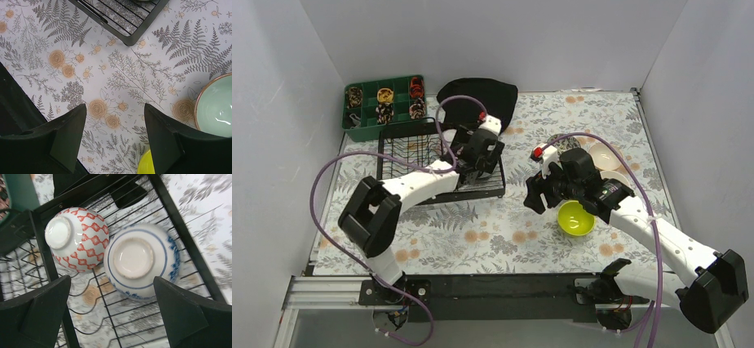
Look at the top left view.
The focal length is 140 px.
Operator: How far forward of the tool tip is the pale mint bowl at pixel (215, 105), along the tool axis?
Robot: 5.1 cm.
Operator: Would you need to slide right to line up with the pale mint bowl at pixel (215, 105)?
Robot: Yes.
